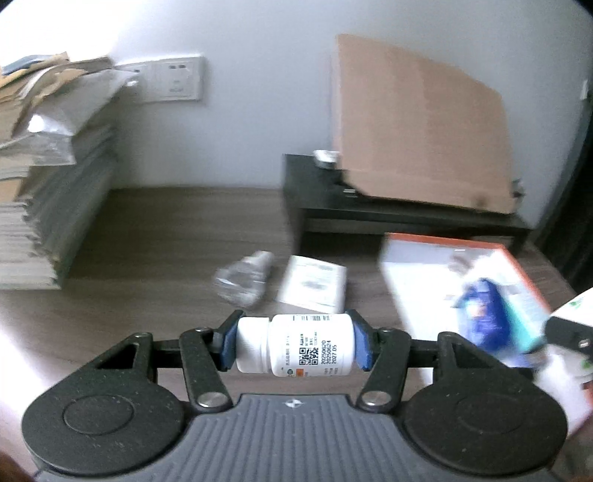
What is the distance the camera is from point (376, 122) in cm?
37.1

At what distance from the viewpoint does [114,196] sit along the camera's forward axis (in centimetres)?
45.0

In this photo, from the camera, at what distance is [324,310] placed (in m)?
0.273

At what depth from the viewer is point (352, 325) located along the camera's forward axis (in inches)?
4.88

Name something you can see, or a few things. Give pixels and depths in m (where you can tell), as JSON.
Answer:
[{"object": "white pill bottle", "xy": [297, 348], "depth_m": 0.116}, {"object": "white box", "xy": [313, 287], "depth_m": 0.297}, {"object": "clear small bottle", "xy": [240, 281]}]

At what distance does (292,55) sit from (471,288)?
0.453m

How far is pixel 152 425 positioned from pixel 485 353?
0.332 ft

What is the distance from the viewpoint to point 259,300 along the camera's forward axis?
30.4 cm

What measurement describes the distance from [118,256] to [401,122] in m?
0.455

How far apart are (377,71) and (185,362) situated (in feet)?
1.485

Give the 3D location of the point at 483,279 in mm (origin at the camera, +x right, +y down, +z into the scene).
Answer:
(231, 45, 286)

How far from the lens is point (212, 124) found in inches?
17.77

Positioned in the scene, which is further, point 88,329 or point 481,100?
point 481,100

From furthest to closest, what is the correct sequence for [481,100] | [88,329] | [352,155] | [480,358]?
[481,100] > [352,155] > [88,329] > [480,358]

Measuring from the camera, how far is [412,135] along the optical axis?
38.3cm

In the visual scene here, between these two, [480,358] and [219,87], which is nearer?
[480,358]

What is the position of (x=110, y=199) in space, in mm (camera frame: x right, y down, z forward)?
(-351, -82, 439)

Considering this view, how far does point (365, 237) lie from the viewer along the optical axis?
433 mm
